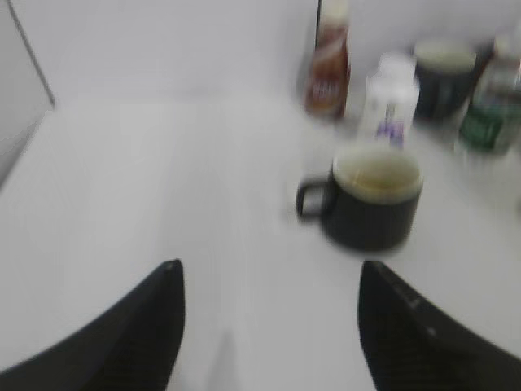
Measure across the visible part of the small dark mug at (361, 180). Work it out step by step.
Real span ≈ 10.0 cm
Opposite edges: (344, 245), (371, 146)
Span in the image = √((371 - 344)² + (245 - 146)²) = 103 px
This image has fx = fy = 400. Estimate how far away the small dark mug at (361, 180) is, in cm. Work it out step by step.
Distance from the camera = focal length · real span / span in the image = 400 · 10.0 / 103 = 38.8 cm
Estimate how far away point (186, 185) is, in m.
0.468
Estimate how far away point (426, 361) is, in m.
0.074
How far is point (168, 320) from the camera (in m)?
0.103
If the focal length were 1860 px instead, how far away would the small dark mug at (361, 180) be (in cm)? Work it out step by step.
Distance from the camera = focal length · real span / span in the image = 1860 · 10.0 / 103 = 180.6 cm
